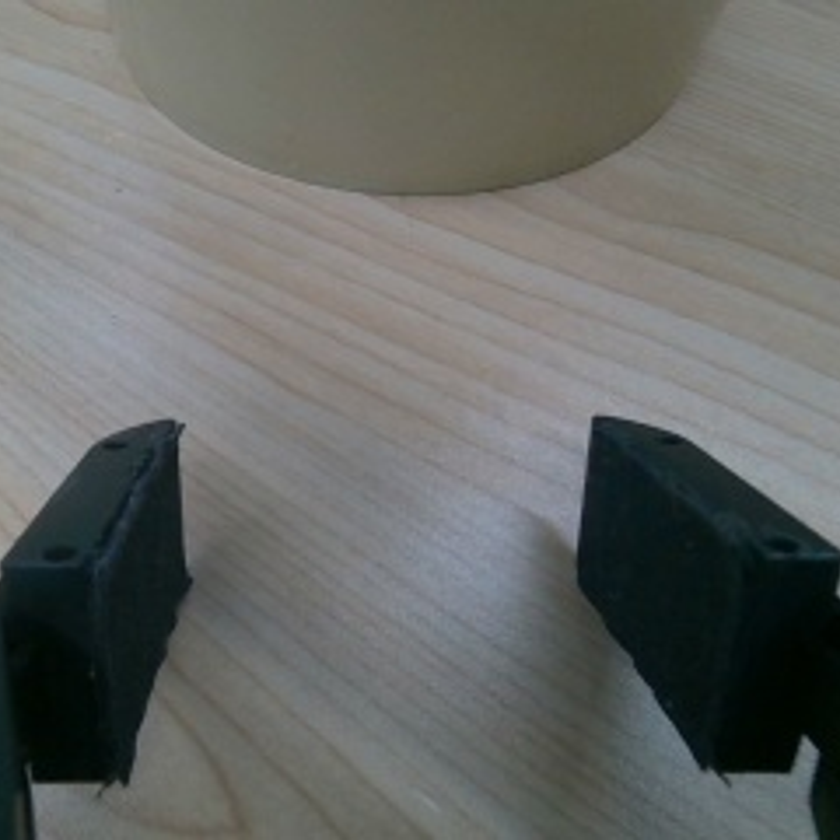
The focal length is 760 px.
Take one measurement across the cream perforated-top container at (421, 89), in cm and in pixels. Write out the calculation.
Real span ≈ 10.6 cm
Opposite edges: (148, 98), (673, 98)
Span in pixels = 673 - 148 = 525 px
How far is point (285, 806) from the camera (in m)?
0.091
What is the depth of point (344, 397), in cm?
12.1
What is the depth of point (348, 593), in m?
0.105
